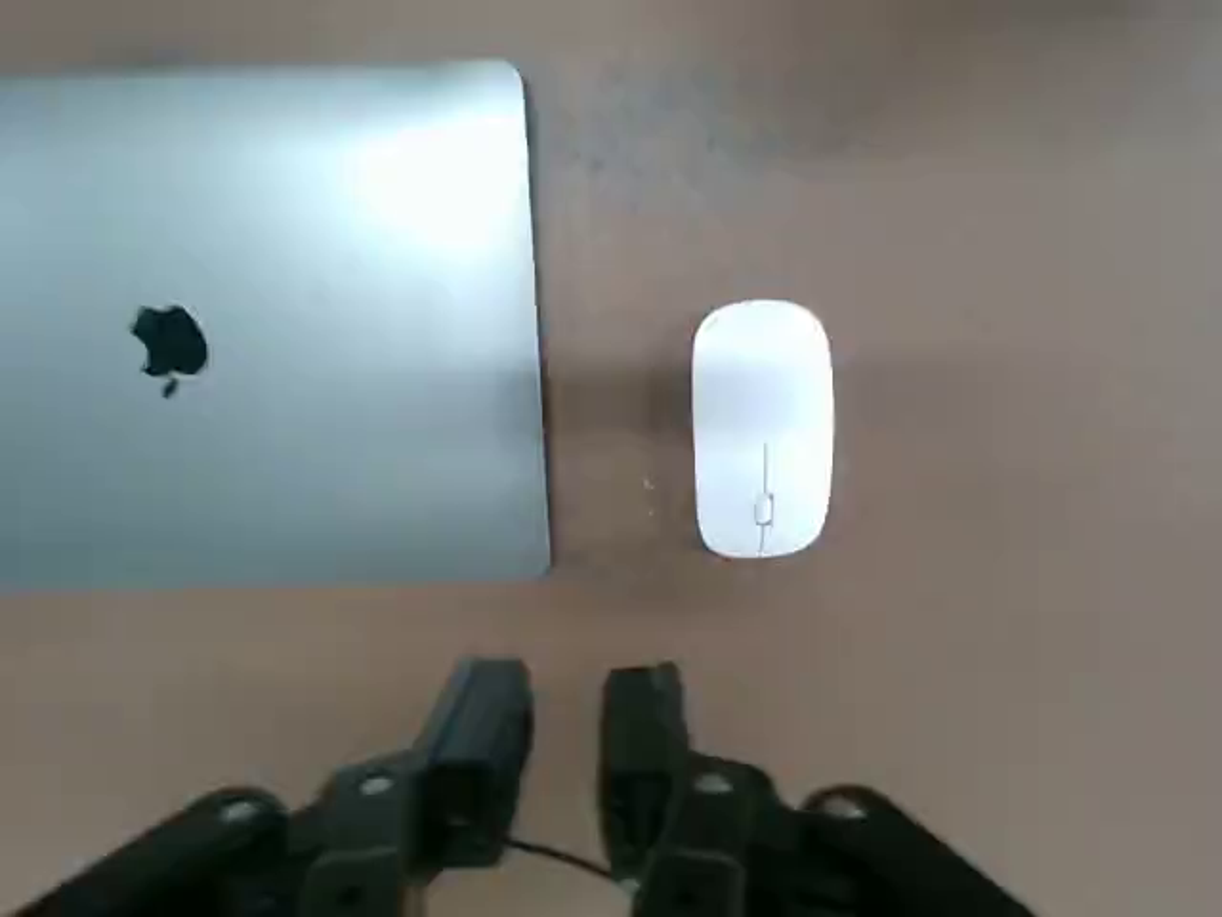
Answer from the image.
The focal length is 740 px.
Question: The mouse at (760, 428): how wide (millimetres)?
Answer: Something like 60 millimetres.

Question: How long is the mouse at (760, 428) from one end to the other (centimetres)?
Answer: Best guess, 11.1 centimetres.

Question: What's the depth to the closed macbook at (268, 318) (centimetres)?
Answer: 30.2 centimetres or so.

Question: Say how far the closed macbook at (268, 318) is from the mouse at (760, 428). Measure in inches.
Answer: Just about 8.2 inches.

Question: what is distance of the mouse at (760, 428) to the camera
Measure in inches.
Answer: The camera is 12.3 inches from the mouse at (760, 428).

